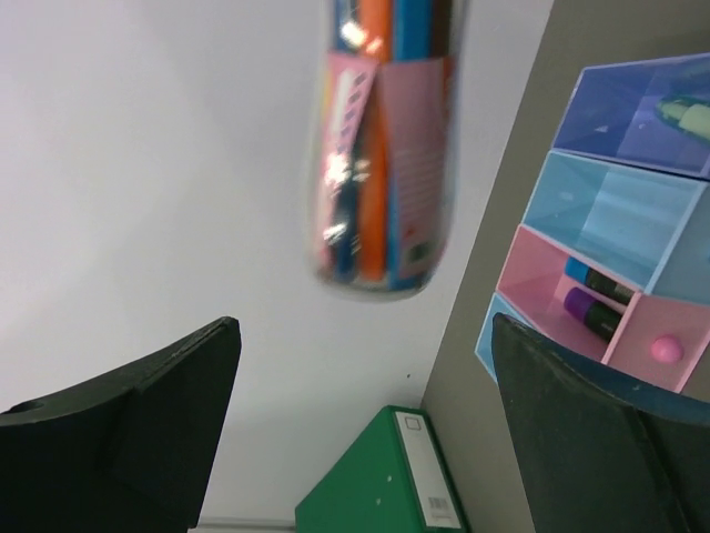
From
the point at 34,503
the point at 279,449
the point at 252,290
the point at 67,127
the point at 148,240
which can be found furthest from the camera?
the point at 279,449

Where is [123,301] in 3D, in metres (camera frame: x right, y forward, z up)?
(-0.325, 0.591, -0.047)

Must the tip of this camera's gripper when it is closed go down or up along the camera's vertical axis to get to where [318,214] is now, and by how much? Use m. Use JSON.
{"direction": "up", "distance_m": 0.034}

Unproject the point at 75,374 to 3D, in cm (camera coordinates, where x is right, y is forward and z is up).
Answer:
(-40.4, 60.9, -15.3)

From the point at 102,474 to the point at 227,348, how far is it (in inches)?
2.50

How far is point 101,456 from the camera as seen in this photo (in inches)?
2.85

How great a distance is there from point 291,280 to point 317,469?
0.36 meters

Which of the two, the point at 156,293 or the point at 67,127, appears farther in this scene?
the point at 156,293

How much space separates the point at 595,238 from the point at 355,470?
0.49 metres

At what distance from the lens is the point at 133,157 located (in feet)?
1.75

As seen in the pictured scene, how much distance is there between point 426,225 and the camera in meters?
0.13

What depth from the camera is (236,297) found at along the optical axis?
62.3 cm

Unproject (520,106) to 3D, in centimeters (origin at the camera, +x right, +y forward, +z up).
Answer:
(22.6, 60.7, 22.7)

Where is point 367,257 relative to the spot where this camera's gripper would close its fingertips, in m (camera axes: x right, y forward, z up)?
(0.001, -0.024, 0.022)

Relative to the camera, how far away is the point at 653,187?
14.37 inches

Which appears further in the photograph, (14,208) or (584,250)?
(14,208)

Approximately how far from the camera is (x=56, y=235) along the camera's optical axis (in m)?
0.54

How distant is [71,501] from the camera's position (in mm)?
67

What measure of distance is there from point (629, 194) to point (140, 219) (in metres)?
0.56

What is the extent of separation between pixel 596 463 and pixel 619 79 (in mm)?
396

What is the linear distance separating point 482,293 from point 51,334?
59.8 cm

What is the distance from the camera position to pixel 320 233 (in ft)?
0.42

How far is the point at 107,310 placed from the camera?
1.935ft

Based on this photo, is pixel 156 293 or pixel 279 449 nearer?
pixel 156 293

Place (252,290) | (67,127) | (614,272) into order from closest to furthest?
(614,272), (67,127), (252,290)

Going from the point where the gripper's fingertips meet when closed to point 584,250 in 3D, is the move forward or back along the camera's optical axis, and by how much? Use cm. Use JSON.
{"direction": "forward", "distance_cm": 22.0}

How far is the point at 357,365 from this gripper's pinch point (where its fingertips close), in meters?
0.57
